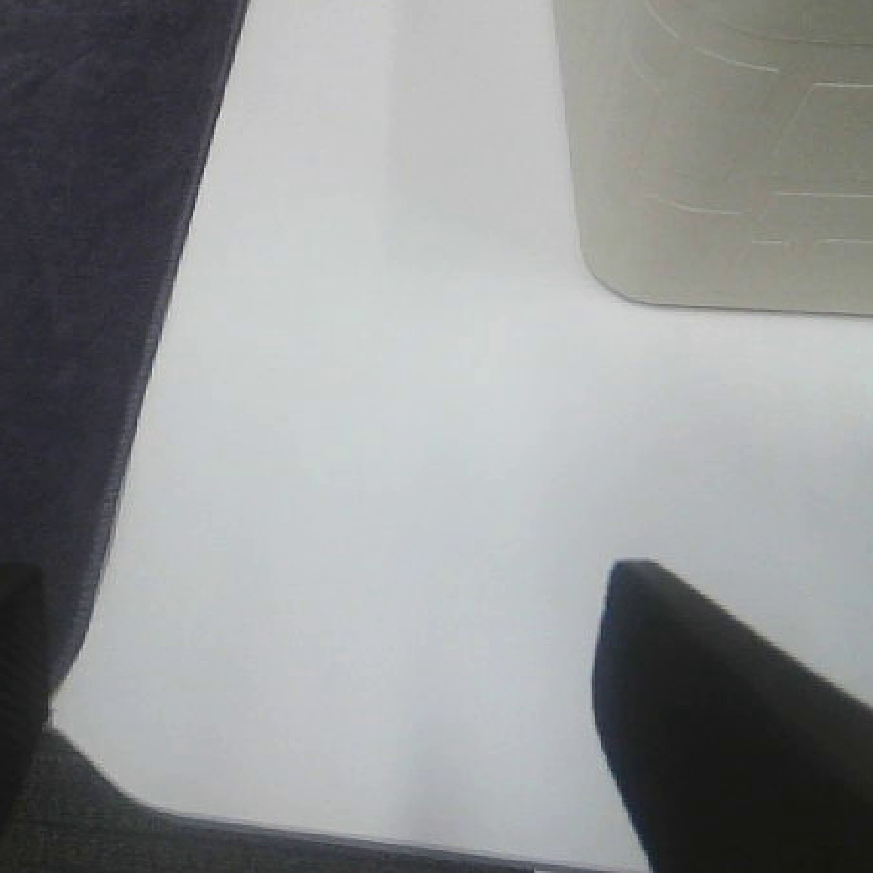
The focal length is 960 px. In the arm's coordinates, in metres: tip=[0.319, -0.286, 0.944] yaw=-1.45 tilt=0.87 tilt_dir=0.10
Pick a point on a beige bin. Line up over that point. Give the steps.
Beige bin: at (750, 91)
Going straight down, the gripper lands at: (288, 803)
Error right in the image: about 0.144 m
Error up in the image: about 0.200 m
Image right, in the arm's axes = (cos(yaw), sin(yaw)) = (cos(-1.45), sin(-1.45)) = (0.121, -0.993)
Image up, in the arm's axes = (-sin(yaw), cos(yaw)) = (0.993, 0.121)
Move = error right * image right + error up * image up = 0.144 * (0.121, -0.993) + 0.200 * (0.993, 0.121) = (0.216, -0.119) m
Target = tip + move = (0.319, -0.286) + (0.216, -0.119) = (0.535, -0.405) m
Length of the move = sqrt(0.216^2 + (-0.119)^2) = 0.247 m
Lined up already (within 0.02 m)? 0.247 >= 0.02, so no
